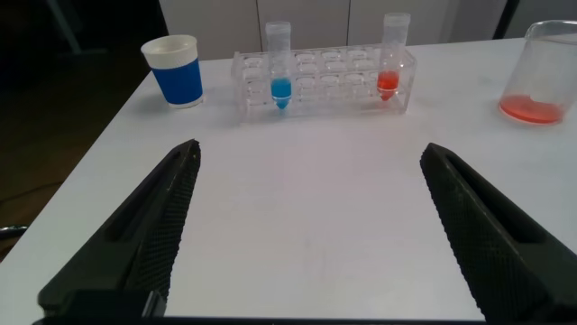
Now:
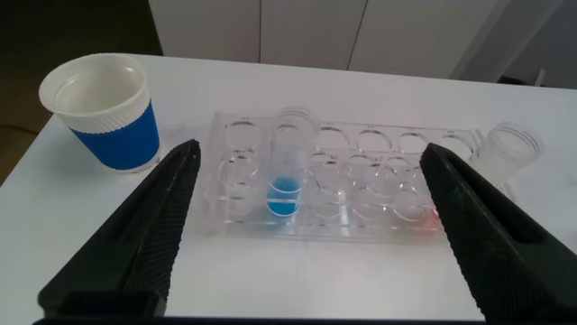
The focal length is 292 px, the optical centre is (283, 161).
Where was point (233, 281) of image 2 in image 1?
[253, 141]
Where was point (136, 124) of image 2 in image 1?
[187, 67]
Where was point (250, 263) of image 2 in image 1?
[263, 134]
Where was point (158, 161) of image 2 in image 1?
[199, 104]
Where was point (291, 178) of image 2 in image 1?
[279, 68]
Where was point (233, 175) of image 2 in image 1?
[247, 75]
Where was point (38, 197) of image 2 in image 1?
[129, 125]
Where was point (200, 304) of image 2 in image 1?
[234, 152]
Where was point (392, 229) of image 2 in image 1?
[356, 111]
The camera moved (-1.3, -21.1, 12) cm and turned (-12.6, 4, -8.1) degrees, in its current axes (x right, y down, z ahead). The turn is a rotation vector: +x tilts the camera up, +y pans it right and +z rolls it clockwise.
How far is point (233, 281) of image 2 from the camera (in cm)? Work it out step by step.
Same point in image 1: (253, 141)
Lens distortion: small
With the camera's turn undone = (253, 141) rotated by (12.6, -4, 8.1) degrees = (238, 68)
Shift in y = 68 - 281 = -213 px
Pixels from centre = 68 - 161 = -93 px
Depth = (focal length * move down - pixels from centre * move ahead) / shift = (292 * (-21.1) - (-93) * 12) / (-213) = (-6161.2 - (-1116)) / (-213) = -5045.2 / (-213) = 23.7 cm
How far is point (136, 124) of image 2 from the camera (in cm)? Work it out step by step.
Same point in image 1: (187, 67)
Lens distortion: small
With the camera's turn undone = (187, 67) rotated by (12.6, -4, 8.1) degrees = (173, -31)
Shift in y = -31 - 124 = -155 px
Pixels from centre = -31 - 161 = -192 px
Depth = (focal length * move down - pixels from centre * move ahead) / shift = (292 * (-21.1) - (-192) * 12) / (-155) = (-6161.2 - (-2304)) / (-155) = -3857.2 / (-155) = 24.9 cm
